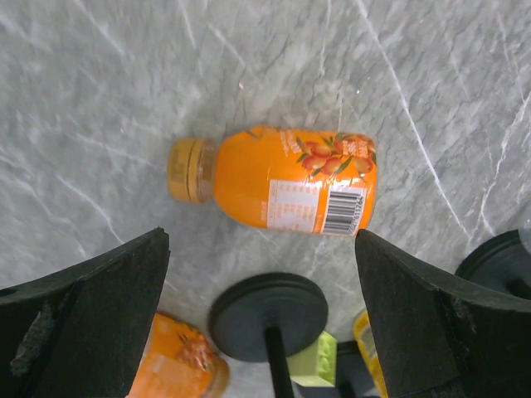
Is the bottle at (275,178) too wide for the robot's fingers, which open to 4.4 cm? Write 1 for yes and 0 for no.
1
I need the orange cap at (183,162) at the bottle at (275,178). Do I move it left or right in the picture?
right
